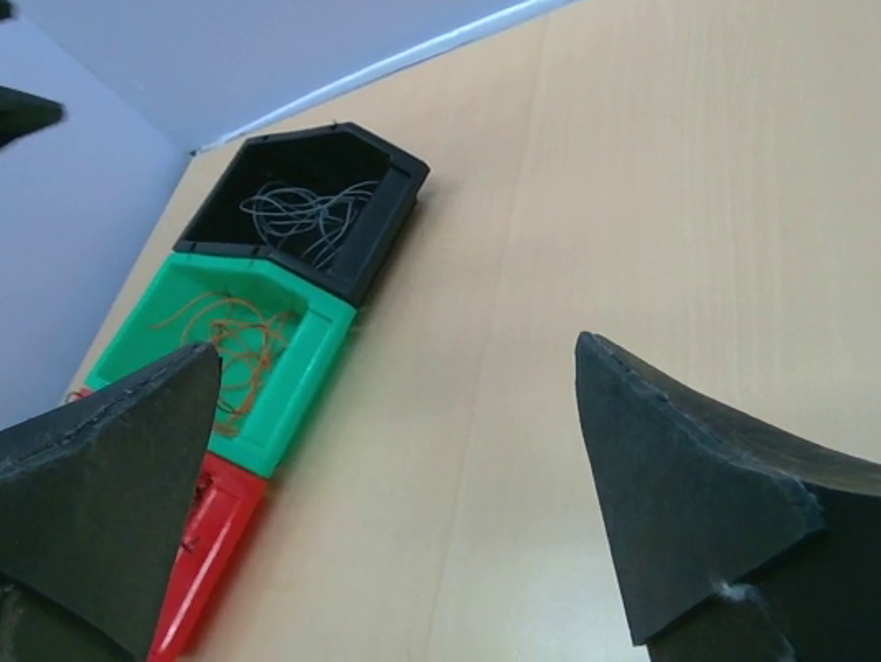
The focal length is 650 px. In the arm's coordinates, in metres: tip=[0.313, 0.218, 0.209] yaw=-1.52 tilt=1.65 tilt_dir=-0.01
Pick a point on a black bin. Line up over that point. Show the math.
Black bin: pixel (261, 212)
Where the gripper would land: (672, 592)
Error right in the image ≈ -0.234 m
Error up in the image ≈ 0.335 m
Image right, in the arm's axes = (cos(yaw), sin(yaw)) = (cos(-1.52), sin(-1.52)) = (0.051, -0.999)
Image up, in the arm's axes = (-sin(yaw), cos(yaw)) = (0.999, 0.051)
Move = error right · image right + error up · image up = -0.234 · (0.051, -0.999) + 0.335 · (0.999, 0.051) = (0.323, 0.251) m
Goal = tip + move = (0.313, 0.218) + (0.323, 0.251) = (0.636, 0.469) m
Distance to move = √(0.323² + 0.251²) = 0.409 m
Lined up to begin with (within 0.02 m)? 0.409 ≥ 0.02, so no
